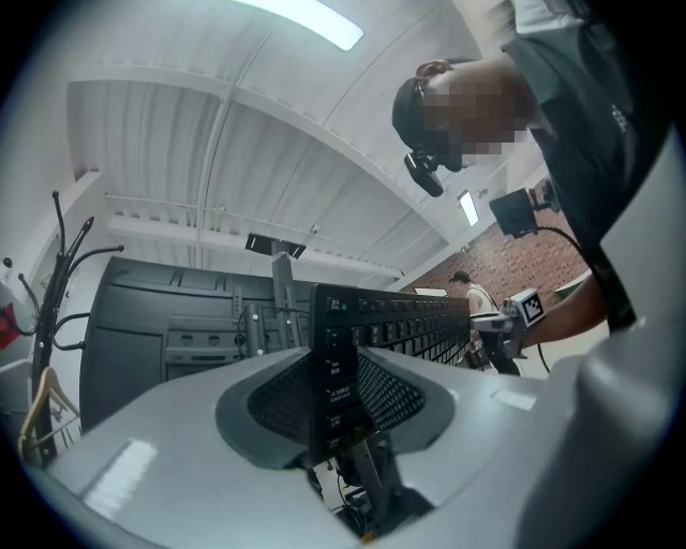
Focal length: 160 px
What's the depth of point x=467, y=183 in this frame in cm? Round it.
206
What distance separates point x=451, y=210 from the camera in cm? Round it.
255
Calculate the distance from point x=333, y=250 to point x=451, y=210. [cm] Round it.
232
Could you estimate how far point x=333, y=250 is from the camera in cm? Round it.
264
Range to point x=479, y=248 in cm? Round it.
301
